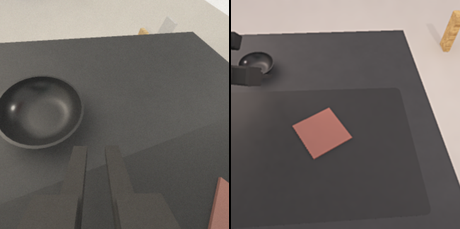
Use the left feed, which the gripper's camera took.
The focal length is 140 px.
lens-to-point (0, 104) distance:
13.8 centimetres
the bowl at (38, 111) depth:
16.9 centimetres
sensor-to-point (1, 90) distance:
17.0 centimetres
